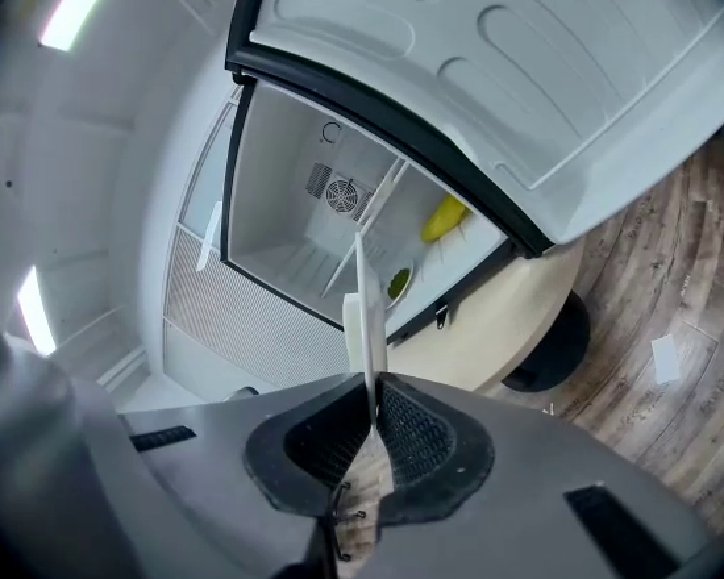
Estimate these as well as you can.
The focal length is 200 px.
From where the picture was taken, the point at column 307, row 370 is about 181.8 centimeters away.
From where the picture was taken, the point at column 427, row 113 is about 13.1 centimeters away.
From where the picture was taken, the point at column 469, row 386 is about 23.8 centimeters away.
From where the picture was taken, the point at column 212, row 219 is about 136.0 centimeters away.
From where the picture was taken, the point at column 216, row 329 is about 171.1 centimeters away.
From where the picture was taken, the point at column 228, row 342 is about 175.3 centimeters away.
